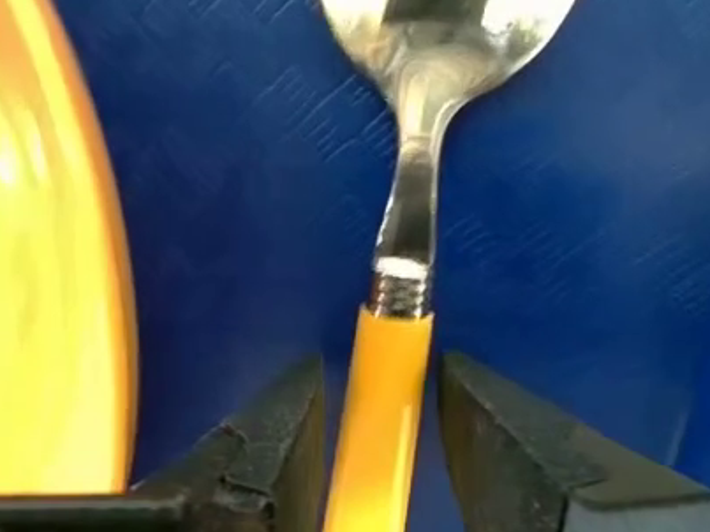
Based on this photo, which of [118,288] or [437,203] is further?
[437,203]

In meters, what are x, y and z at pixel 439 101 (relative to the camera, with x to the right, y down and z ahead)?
(0.014, -0.028, 0.098)

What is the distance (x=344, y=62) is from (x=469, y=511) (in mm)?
80

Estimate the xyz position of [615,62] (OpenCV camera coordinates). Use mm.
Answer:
(44, -35, 100)

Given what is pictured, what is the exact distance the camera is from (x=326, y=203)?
11.2 cm

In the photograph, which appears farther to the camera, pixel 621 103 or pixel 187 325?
pixel 187 325

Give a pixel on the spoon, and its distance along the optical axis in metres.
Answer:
(420, 169), 0.101 metres

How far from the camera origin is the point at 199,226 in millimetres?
117

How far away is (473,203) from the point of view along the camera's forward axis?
10.8cm

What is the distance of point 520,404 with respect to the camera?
0.269ft

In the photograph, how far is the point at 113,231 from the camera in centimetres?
8.1

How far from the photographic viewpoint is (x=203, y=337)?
0.123m

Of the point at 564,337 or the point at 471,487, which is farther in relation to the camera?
the point at 564,337

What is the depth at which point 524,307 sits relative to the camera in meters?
0.112

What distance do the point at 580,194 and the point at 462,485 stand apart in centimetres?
5.6

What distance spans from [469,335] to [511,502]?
4.5cm

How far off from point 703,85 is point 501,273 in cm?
4.6

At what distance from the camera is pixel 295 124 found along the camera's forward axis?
0.109 metres
